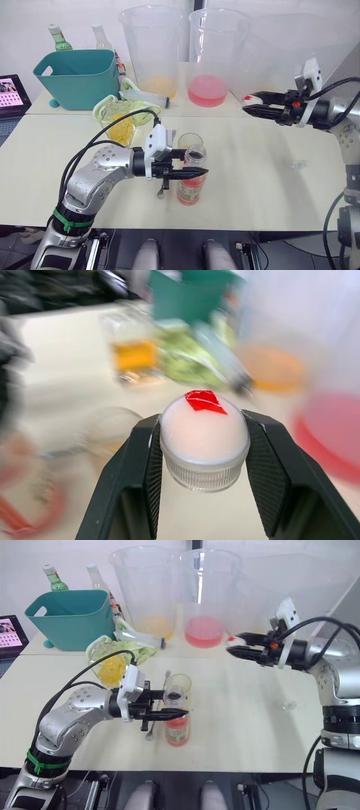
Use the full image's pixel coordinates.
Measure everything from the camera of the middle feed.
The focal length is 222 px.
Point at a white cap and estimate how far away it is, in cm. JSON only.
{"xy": [205, 441], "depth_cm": 7.6}
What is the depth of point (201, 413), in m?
0.085
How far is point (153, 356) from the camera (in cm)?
44.2
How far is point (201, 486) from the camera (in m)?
0.077
